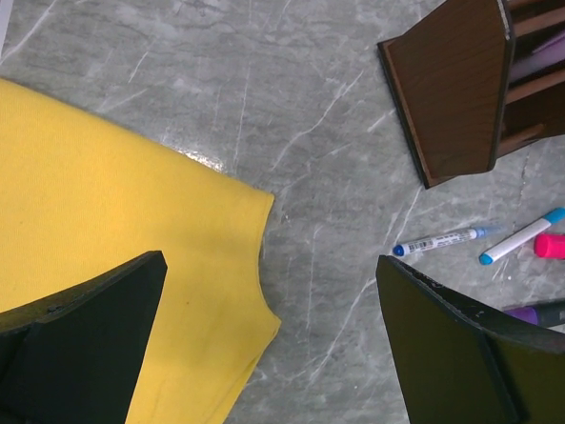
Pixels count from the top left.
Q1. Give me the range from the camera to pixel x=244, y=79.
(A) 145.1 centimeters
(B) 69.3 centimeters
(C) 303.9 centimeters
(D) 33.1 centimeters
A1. (D)

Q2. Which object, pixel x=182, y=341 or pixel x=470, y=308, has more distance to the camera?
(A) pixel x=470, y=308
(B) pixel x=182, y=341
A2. (B)

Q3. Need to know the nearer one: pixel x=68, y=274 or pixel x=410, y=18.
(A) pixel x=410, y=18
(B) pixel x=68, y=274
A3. (B)

